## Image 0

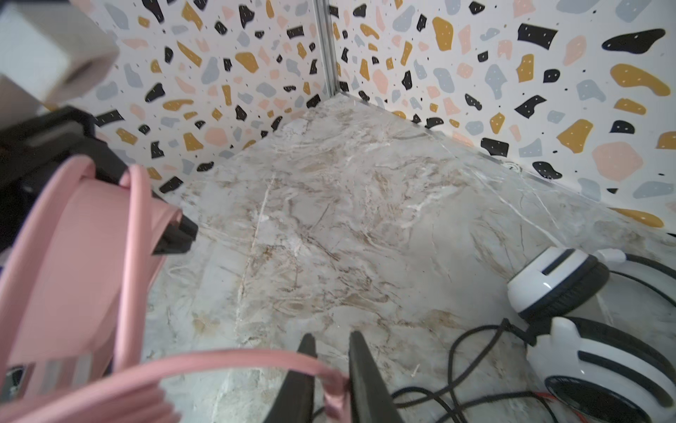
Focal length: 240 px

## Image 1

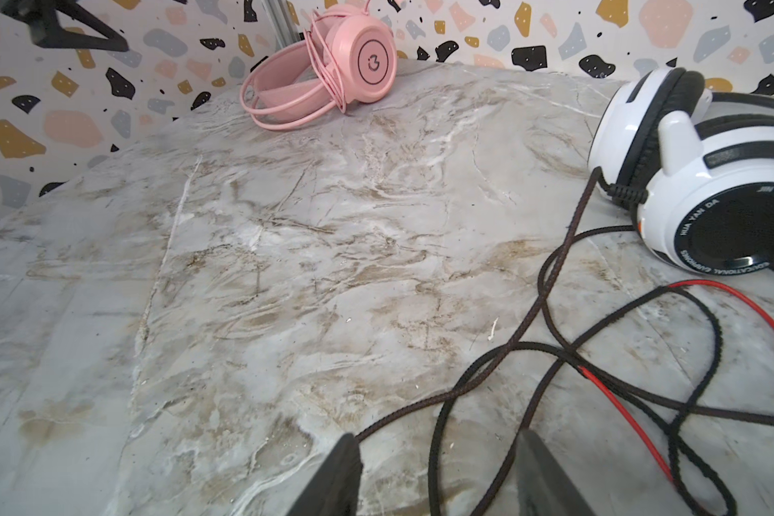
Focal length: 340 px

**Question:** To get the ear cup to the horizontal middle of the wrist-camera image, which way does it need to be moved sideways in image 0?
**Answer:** left

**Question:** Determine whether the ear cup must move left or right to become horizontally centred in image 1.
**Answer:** left

